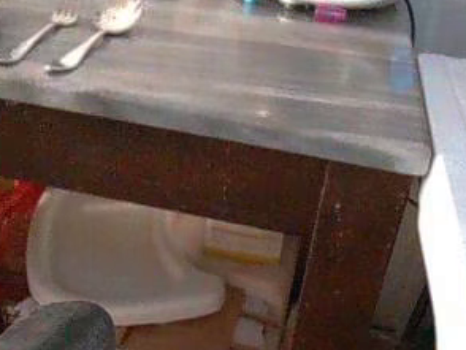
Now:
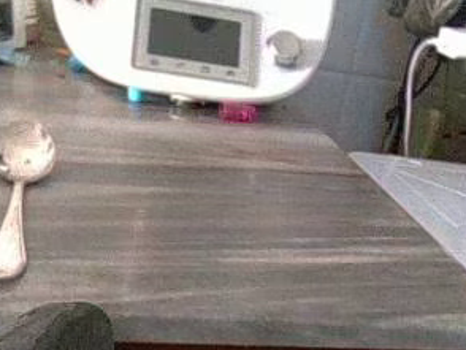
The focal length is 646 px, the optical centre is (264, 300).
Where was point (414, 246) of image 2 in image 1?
[393, 102]
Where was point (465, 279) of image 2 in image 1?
[414, 124]
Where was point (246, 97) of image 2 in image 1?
[338, 0]
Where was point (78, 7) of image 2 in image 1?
out of view
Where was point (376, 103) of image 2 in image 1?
out of view
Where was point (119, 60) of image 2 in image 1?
out of view
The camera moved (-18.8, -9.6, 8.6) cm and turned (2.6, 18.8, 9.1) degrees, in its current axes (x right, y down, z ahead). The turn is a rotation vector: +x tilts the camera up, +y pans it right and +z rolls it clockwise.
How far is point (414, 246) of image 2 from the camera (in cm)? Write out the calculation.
Match in image 1: (393, 102)
Lens distortion: small
Without the rotation = (393, 102) rotated by (-2.6, -18.8, -9.1) degrees = (149, 134)
Disparity in x = 149 − 414 = -265 px
Pixels from centre = 149 − 264 = -115 px
Depth = (focal length × move right − pixels from centre × move ahead) / disparity = (646 × (-18.8) − (-115) × 8.6) / (-265) = (-12144.8 − (-989)) / (-265) = -11155.8 / (-265) = 42.1 cm
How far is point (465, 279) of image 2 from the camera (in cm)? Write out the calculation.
Match in image 1: (414, 124)
Lens distortion: small
Without the rotation = (414, 124) rotated by (-2.6, -18.8, -9.1) degrees = (173, 153)
Disparity in x = 173 − 465 = -292 px
Pixels from centre = 173 − 264 = -91 px
Depth = (focal length × move right − pixels from centre × move ahead) / disparity = (646 × (-18.8) − (-91) × 8.6) / (-292) = (-12144.8 − (-782.6)) / (-292) = -11362.2 / (-292) = 38.9 cm
